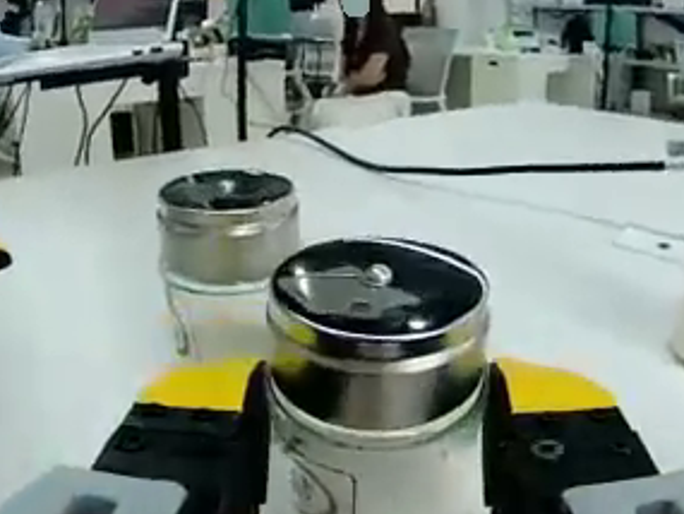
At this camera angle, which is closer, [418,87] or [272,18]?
[272,18]

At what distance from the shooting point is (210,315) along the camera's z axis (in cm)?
14.5

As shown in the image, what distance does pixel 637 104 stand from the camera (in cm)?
399.5

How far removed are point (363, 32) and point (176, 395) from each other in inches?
88.49

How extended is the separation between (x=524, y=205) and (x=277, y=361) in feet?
1.11

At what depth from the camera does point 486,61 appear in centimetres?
304.0

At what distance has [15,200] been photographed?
0.39 metres

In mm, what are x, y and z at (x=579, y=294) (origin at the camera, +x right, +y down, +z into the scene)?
(129, 26, 259)

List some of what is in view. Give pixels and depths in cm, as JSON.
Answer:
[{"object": "seasoning bottle", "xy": [375, 438], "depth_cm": 9.2}, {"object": "white table", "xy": [46, 378], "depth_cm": 19.2}]

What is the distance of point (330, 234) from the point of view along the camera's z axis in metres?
0.35

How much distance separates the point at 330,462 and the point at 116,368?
14.5 cm

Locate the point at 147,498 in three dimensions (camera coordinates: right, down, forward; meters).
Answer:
(-0.027, 0.035, 0.062)

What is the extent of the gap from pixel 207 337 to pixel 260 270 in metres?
0.03

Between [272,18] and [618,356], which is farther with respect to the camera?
[272,18]

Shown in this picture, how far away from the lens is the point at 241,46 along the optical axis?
168.8cm

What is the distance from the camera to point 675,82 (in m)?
3.09

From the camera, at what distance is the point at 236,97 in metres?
1.94
